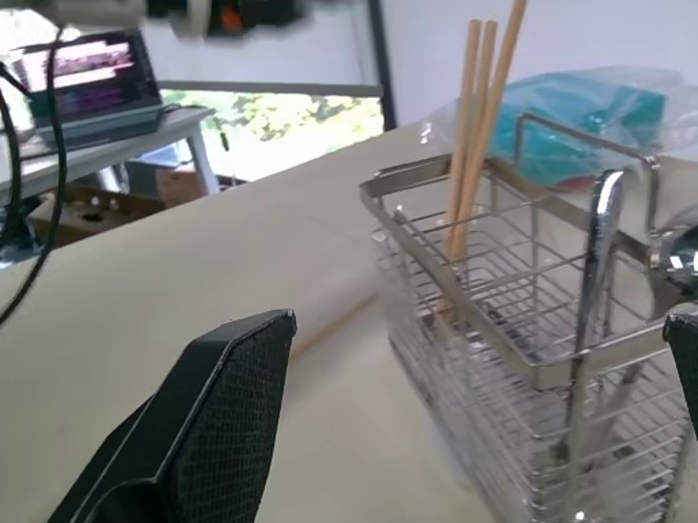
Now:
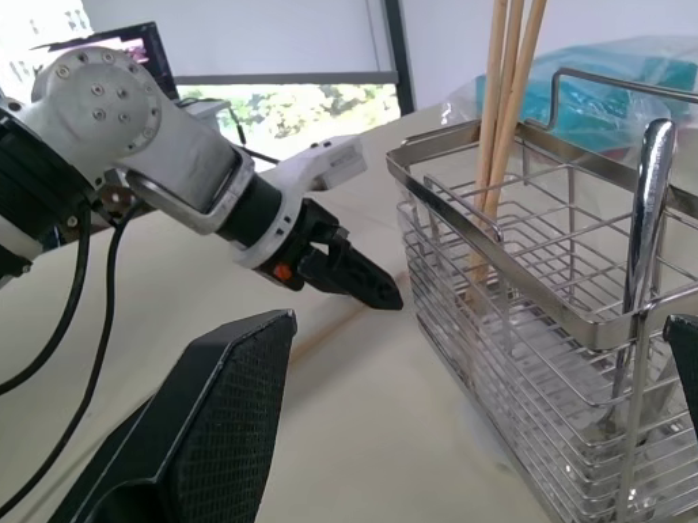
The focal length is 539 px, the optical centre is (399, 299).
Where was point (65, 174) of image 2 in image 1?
moved
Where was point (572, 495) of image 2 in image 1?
[522, 517]
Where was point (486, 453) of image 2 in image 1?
[449, 472]
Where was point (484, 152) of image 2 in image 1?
[453, 187]
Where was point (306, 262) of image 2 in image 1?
moved
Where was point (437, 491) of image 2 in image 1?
[401, 509]
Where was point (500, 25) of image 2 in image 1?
[472, 66]
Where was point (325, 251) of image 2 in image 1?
moved
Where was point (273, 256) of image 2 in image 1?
moved
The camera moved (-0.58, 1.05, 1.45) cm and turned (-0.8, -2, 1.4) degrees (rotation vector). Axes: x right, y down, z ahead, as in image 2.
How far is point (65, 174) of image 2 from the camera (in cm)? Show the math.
Same point in image 1: it moved, so can't triangulate
Estimated depth ~ 26.8 cm
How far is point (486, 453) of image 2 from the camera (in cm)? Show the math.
Same point in image 1: (449, 472)
Lens distortion: small
Without the rotation = (449, 472) rotated by (0.8, 2, -1.4) degrees = (472, 463)
Parallax in x = 472 - 486 = -14 px
Pixels from centre = 472 - 399 = 73 px
Depth = (focal length * move right - pixels from centre * move ahead) / parallax = (539 * (-0.58) - 73 * 1.45) / (-14) = (-312.62 - 105.85) / (-14) = -418.47 / (-14) = 29.9 cm
